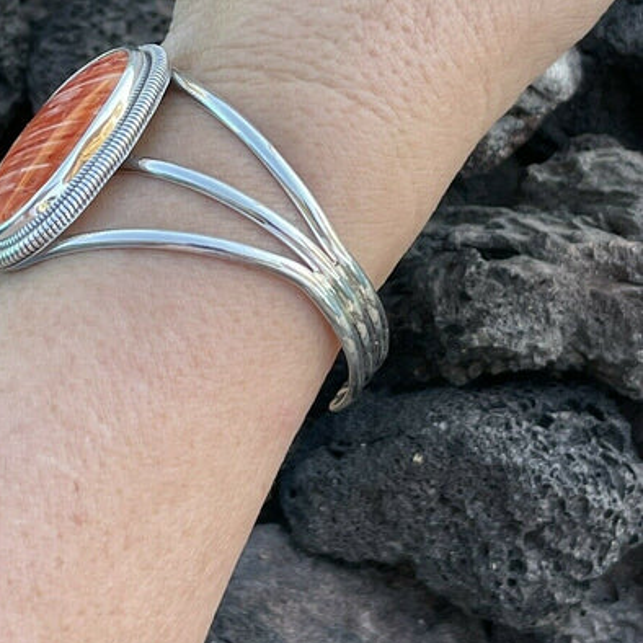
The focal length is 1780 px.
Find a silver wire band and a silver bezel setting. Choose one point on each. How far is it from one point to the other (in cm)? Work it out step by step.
Silver wire band: at (310, 250), depth: about 29.2 cm
Silver bezel setting: at (77, 172), depth: about 29.5 cm
Difference across the image: about 4.1 cm
Depth difference = 29.5 - 29.2 = 0.3 cm
Distance = sqrt(difference across the image^2 + depth difference^2) = sqrt(4.1^2 + 0.3^2) = 4.1 cm
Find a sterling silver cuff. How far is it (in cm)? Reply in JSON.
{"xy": [108, 144], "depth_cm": 29.6}
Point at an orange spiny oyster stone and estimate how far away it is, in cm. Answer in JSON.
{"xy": [49, 137], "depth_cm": 30.5}
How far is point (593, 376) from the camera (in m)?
0.35
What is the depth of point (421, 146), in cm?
31.2
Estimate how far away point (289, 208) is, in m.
0.29
